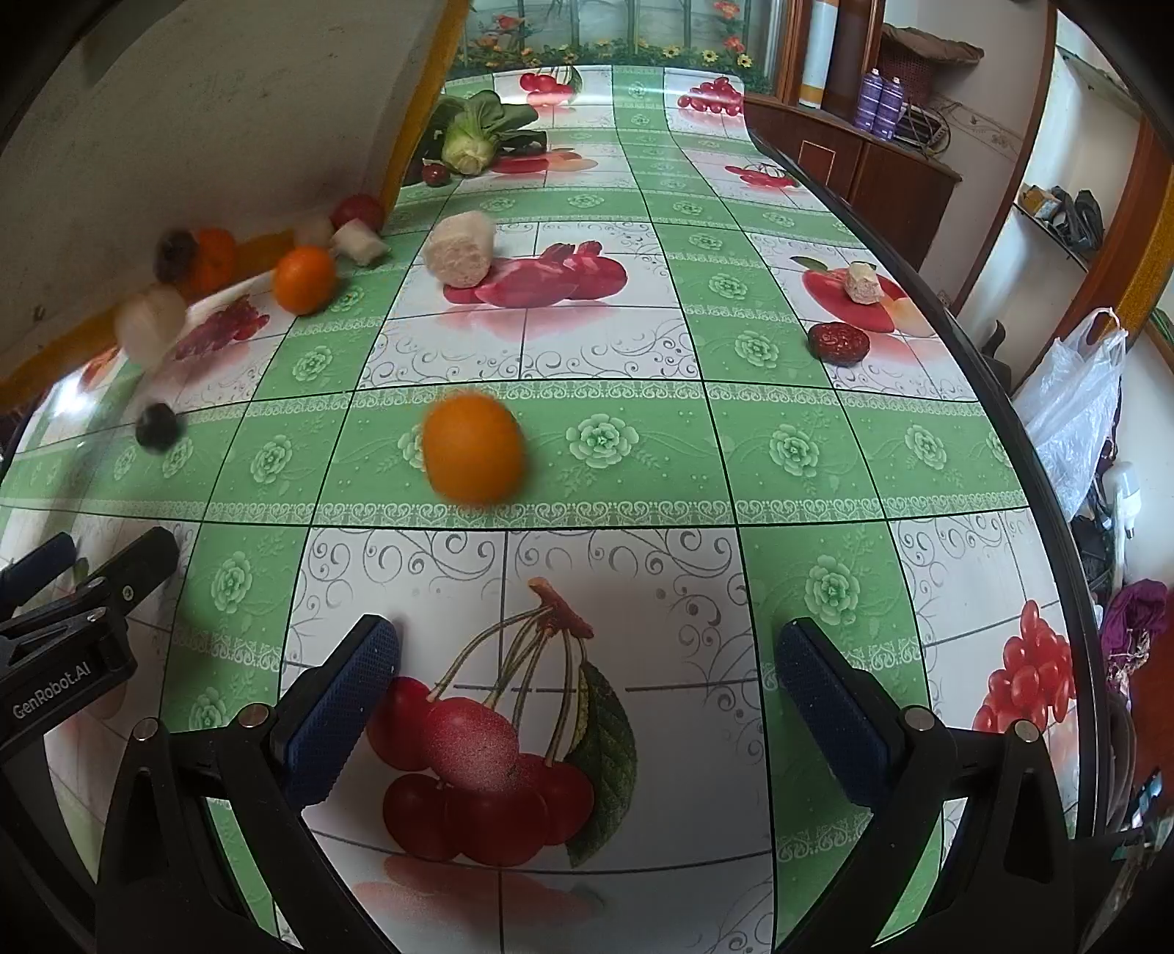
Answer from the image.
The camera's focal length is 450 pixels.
(1) Check whether the orange @ (470,442) measures more than 60 millimetres from side to side.
Solution: no
(2) Depth-wise, which is further back, the orange @ (470,442) or the small beige chunk @ (458,249)? Answer in a sentence.
Solution: Of the orange @ (470,442) and the small beige chunk @ (458,249), the one with the larger depth is the small beige chunk.
